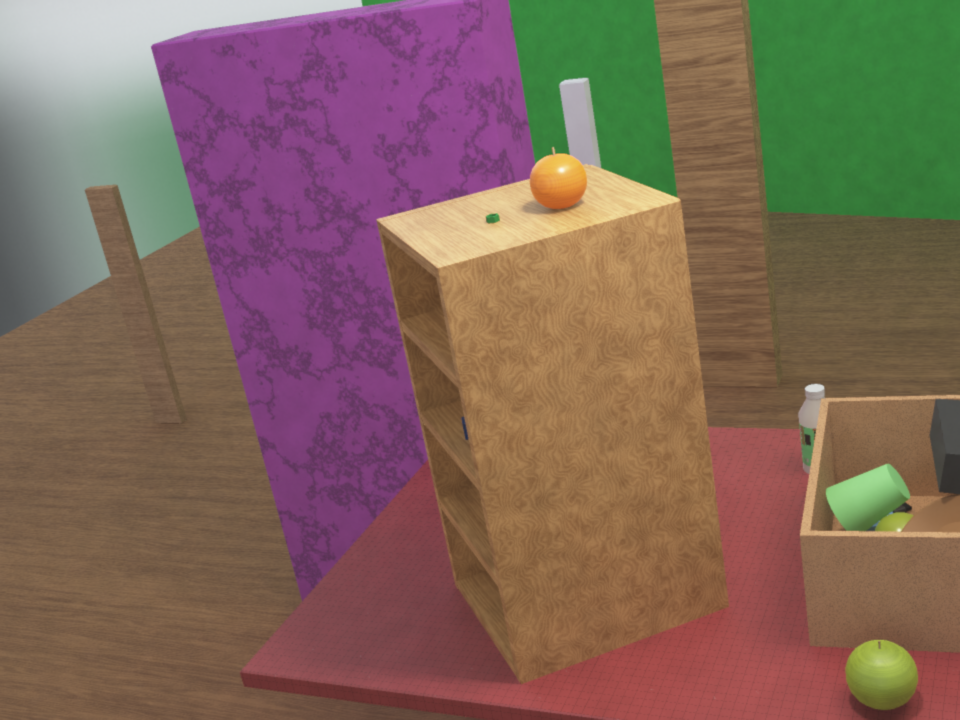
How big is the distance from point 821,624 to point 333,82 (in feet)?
4.737

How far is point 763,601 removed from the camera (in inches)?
67.89

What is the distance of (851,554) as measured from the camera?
5.056 ft

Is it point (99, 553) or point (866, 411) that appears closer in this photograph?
point (866, 411)

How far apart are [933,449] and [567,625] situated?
583 millimetres

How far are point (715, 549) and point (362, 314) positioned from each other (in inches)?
46.70

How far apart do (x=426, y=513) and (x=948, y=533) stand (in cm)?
92.5

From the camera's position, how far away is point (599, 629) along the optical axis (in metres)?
1.664

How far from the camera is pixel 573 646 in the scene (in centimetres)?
165.9

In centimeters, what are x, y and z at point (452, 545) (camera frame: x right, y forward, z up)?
(-4.2, 186.3, -28.3)

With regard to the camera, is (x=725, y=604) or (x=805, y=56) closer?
(x=725, y=604)

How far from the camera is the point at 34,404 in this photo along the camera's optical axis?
4.974 metres

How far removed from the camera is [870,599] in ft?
5.115

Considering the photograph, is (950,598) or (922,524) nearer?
(950,598)

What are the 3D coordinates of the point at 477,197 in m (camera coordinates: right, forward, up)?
(-0.003, 1.699, 0.226)

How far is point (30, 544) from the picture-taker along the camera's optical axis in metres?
3.809

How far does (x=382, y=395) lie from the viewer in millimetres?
2728
